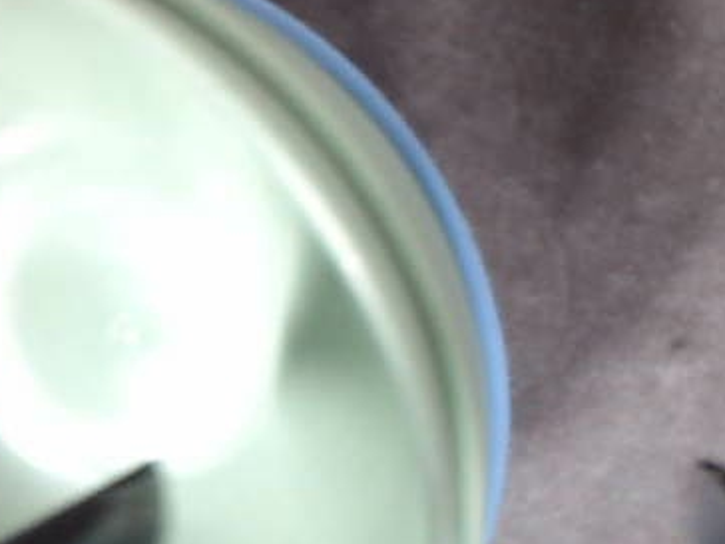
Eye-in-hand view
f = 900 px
how far to the top green bowl at (80, 293) from the fingertips
approx. 81 mm
